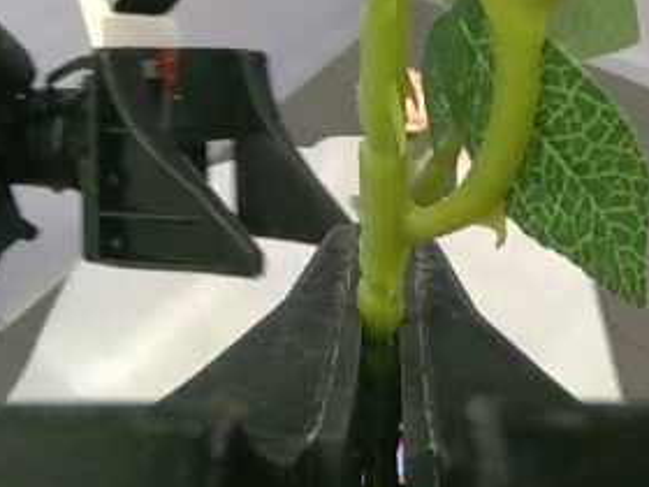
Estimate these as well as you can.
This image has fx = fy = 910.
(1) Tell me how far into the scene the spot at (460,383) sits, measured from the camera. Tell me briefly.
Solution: Somewhere near 83mm.
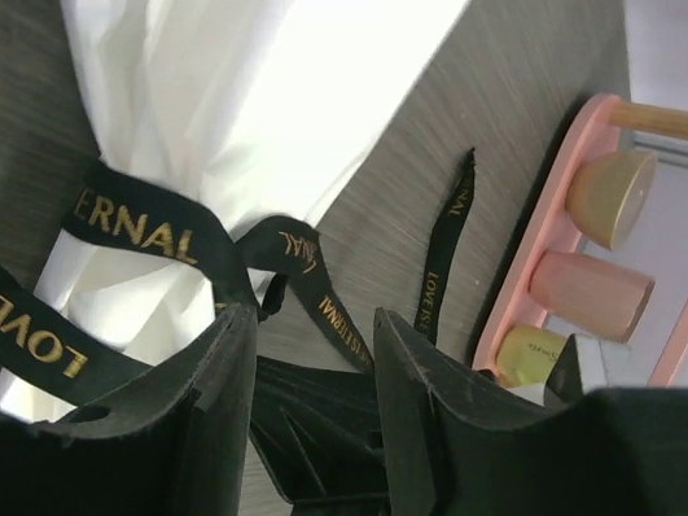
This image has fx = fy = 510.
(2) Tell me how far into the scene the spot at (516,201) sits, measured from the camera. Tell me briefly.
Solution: Somewhere near 555mm.
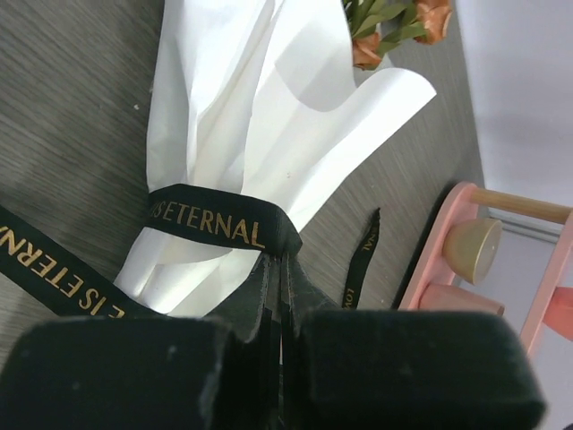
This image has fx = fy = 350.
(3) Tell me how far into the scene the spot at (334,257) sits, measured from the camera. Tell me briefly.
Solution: Somewhere near 417mm.
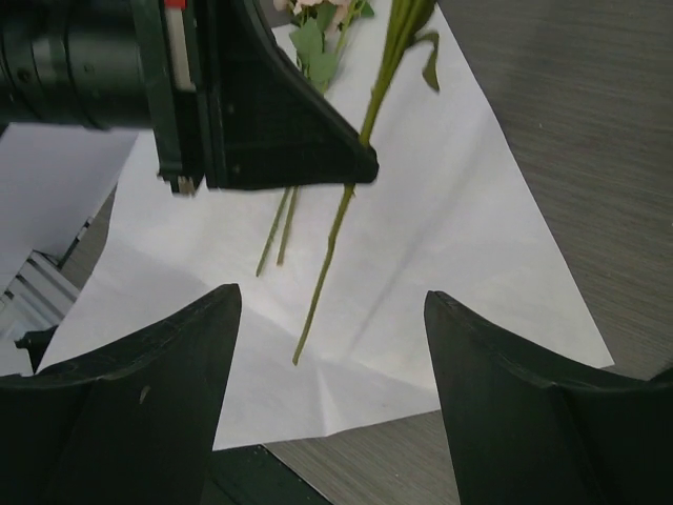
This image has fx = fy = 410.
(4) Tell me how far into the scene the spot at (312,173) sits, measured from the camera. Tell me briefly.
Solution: Somewhere near 211mm.
